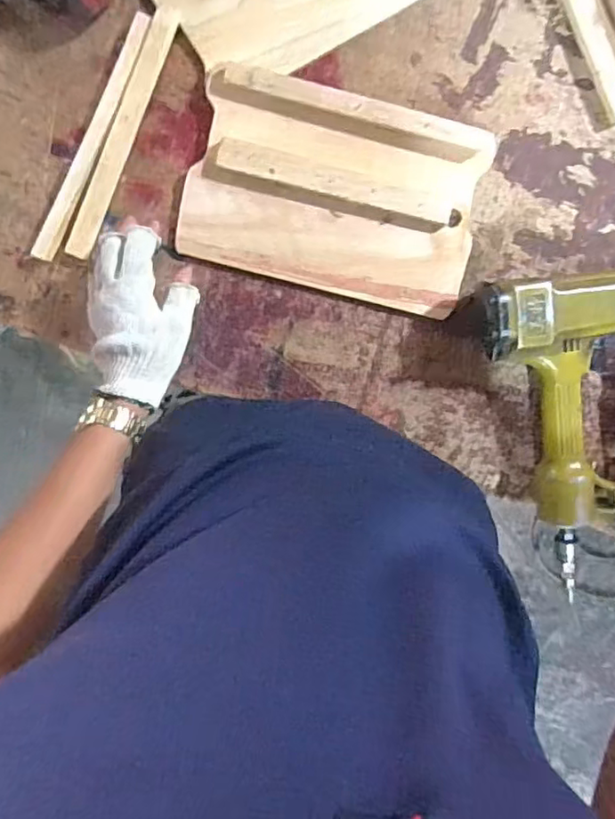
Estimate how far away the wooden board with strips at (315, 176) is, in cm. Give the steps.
Edges: (189, 168), (472, 240)
True size: about 28.8 cm
Size in pixels = sqrt((472 - 189)^2 + (240 - 168)^2) = 292 px
Focal length: about 590 px
Distance = focal length * true size / size in pixels = 590 * 28.8 / 292 = 58.2 cm
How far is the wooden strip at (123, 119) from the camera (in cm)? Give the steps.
Edges: (170, 11), (73, 258)
True size: about 25.9 cm
Size in pixels = sqrt((170 - 73)^2 + (258 - 11)^2) = 265 px
Distance = focal length * true size / size in pixels = 590 * 25.9 / 265 = 57.7 cm
